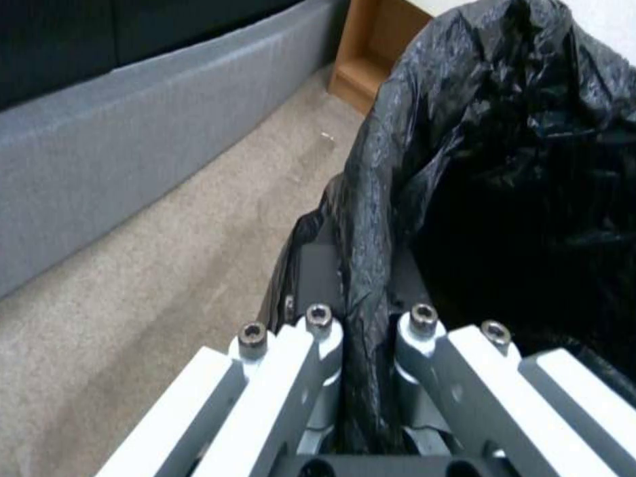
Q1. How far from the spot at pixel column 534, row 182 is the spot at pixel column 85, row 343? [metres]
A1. Around 0.512 metres, point to point.

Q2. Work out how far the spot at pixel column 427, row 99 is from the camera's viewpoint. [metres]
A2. About 0.144 metres from the camera.

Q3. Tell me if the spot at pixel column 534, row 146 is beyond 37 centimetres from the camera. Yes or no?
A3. No

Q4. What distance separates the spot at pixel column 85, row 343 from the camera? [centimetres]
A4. Maybe 43.5 centimetres.

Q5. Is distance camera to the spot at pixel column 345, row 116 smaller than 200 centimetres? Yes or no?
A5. Yes

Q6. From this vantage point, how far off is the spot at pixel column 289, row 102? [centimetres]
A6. The spot at pixel column 289, row 102 sits about 93.9 centimetres away.

